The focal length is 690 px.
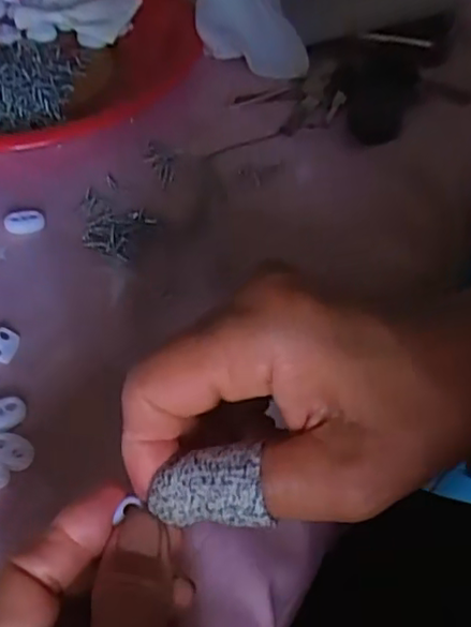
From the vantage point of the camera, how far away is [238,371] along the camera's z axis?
195 mm

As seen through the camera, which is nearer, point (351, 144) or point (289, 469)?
point (289, 469)

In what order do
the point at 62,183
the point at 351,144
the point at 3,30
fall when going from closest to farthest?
the point at 62,183, the point at 351,144, the point at 3,30

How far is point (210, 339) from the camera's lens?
19.7 cm

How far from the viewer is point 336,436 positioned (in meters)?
0.199

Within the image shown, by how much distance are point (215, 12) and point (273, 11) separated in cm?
4.3

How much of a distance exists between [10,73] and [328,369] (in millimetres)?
364

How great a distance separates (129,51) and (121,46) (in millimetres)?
12

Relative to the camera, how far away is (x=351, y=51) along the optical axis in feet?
1.686

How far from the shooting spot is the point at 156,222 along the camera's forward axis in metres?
0.398

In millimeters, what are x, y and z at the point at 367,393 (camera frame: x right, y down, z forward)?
(36, 23, 195)

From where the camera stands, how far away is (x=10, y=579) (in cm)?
18.6

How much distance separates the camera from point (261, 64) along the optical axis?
0.508 meters

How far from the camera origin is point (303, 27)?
1.859 ft

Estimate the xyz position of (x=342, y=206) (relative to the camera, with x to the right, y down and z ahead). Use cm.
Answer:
(5.9, -5.8, 41.6)

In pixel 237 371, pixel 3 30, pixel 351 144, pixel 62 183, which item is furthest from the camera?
pixel 3 30

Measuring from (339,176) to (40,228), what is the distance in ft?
0.584

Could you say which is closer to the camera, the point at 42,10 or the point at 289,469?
the point at 289,469

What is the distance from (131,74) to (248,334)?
14.46 inches

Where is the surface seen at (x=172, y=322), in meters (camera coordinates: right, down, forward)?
(-0.032, 0.005, 0.355)

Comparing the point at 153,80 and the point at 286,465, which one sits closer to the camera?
the point at 286,465

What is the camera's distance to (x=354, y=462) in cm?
19.6

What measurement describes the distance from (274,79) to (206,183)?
120 mm
